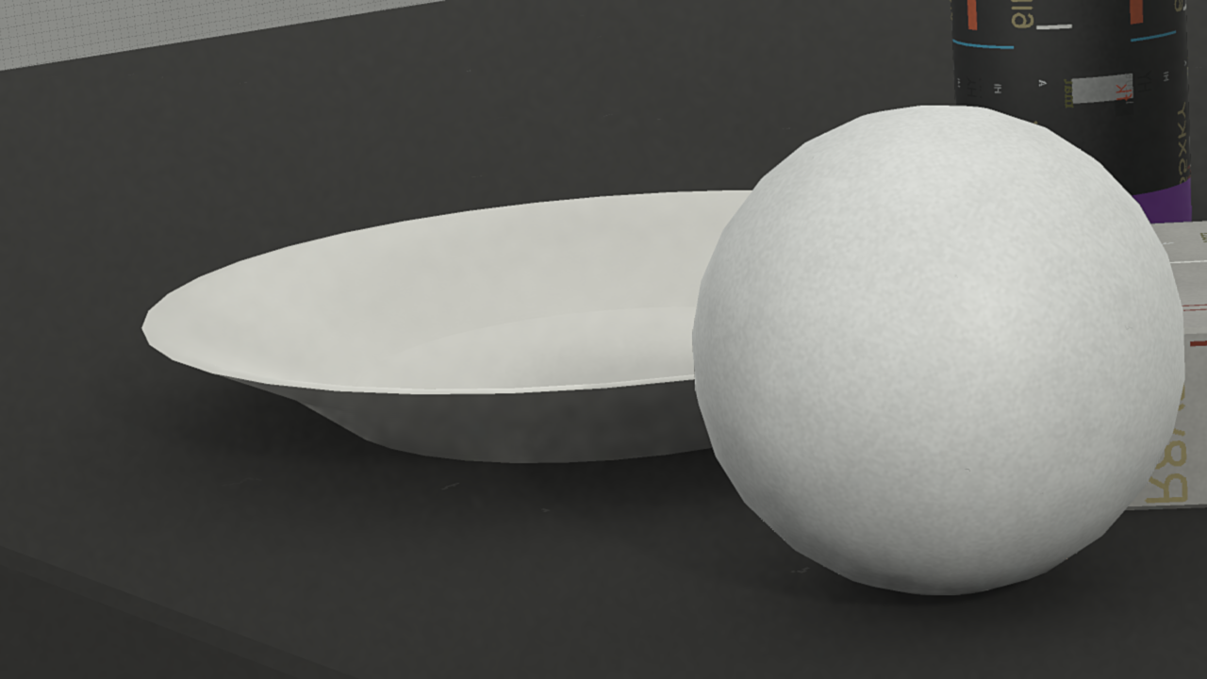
(1) what is distance of the ball at (938, 350) to the camera
(A) 12.6 inches
(B) 7.6 inches
Solution: (A)
(2) what is distance of the point at (819, 405) to the camera
(A) 12.8 inches
(B) 6.1 inches
Solution: (A)
(3) what is distance of the point at (591, 150) to the camera
(A) 55.4 inches
(B) 30.1 inches
Solution: (B)
(4) what is distance of the point at (1127, 33) to the camera
(A) 11.7 inches
(B) 21.3 inches
Solution: (B)
(5) what is distance of the point at (1027, 200) to the camera
(A) 6.8 inches
(B) 12.9 inches
Solution: (B)
(6) what is distance of the point at (460, 665) to the camera
(A) 25.7 inches
(B) 49.0 inches
(C) 93.3 inches
(D) 13.5 inches
Solution: (D)
(7) in the picture how much farther away the point at (514, 348) is than the point at (1021, 448)
(A) 18.0 inches
(B) 7.1 inches
(C) 11.3 inches
(D) 4.5 inches
Solution: (B)
